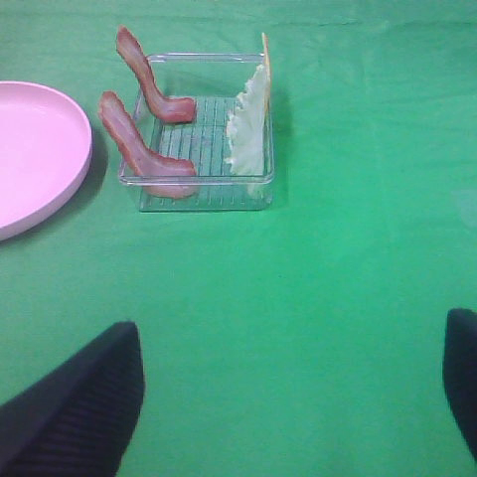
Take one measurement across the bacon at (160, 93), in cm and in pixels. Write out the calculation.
Actual span ≈ 10.3 cm
Opposite edges: (116, 46), (187, 121)
Span in the image = √((187 − 116)² + (121 − 46)²) = 103 px
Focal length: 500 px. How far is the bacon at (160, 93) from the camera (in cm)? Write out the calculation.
Distance from the camera = focal length × actual span ÷ span in the image = 500 × 10.3 ÷ 103 = 50.0 cm
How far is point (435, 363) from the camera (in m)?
0.375
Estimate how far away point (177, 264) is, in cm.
42.1
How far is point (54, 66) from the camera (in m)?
0.589
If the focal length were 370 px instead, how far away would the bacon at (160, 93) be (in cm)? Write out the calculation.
Distance from the camera = focal length × actual span ÷ span in the image = 370 × 10.3 ÷ 103 = 37.0 cm
